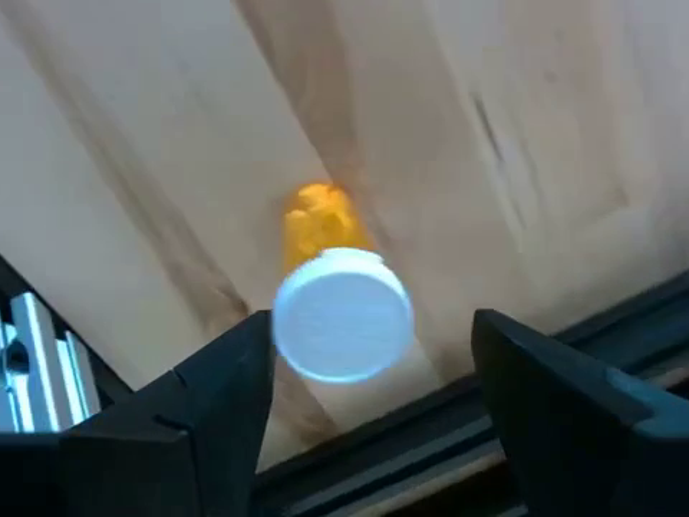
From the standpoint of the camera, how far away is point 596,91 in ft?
0.579

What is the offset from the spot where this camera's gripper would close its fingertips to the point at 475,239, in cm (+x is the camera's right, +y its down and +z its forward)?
(4.4, -2.7, 8.6)

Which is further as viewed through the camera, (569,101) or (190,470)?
(569,101)

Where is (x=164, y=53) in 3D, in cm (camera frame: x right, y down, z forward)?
(-5.6, -6.3, 14.5)

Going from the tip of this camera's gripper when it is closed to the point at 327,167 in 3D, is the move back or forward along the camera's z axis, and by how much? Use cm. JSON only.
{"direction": "forward", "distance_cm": 6.5}

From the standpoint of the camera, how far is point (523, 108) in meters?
0.176

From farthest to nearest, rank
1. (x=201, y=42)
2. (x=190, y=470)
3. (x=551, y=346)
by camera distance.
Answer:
1. (x=201, y=42)
2. (x=551, y=346)
3. (x=190, y=470)

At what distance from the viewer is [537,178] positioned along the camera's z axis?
0.619 ft

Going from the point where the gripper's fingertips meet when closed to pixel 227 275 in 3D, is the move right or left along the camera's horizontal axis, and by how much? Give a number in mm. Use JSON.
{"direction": "left", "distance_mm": 57}

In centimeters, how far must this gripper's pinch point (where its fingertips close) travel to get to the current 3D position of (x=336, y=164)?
8.6

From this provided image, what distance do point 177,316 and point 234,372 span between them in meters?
0.126

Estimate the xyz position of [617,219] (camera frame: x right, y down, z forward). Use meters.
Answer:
(0.118, -0.017, 0.200)

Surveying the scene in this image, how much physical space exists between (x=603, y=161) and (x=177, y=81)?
16.5 cm

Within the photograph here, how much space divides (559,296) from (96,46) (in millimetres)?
204

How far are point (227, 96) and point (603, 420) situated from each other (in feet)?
0.463

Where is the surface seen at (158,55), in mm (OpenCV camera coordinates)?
(-58, -63, 145)

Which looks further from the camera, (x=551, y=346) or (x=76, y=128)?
(x=76, y=128)

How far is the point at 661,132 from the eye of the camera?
0.613 feet

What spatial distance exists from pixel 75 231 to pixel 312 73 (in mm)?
99

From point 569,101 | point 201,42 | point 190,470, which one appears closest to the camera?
point 190,470

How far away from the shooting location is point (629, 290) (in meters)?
0.216

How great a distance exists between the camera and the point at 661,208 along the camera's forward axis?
201 mm

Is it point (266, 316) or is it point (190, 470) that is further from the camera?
point (266, 316)

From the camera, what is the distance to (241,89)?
0.511ft

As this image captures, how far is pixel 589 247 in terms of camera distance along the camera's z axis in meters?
0.204

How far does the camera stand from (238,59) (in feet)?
0.493
